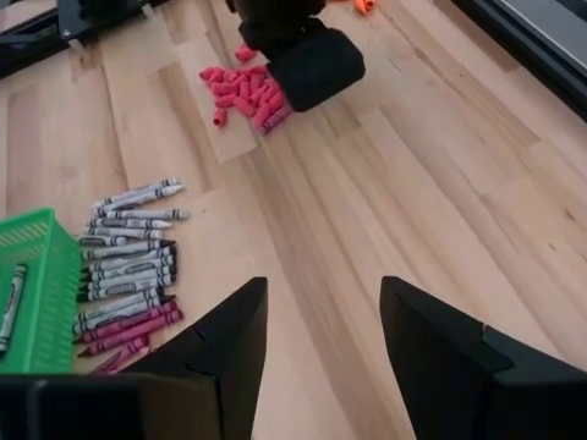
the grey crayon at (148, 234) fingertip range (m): 0.284
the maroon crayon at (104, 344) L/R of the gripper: left
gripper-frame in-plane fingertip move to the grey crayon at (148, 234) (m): 0.138 left / 0.079 down
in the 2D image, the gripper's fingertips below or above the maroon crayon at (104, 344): above
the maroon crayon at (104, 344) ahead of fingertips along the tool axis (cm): 16.8
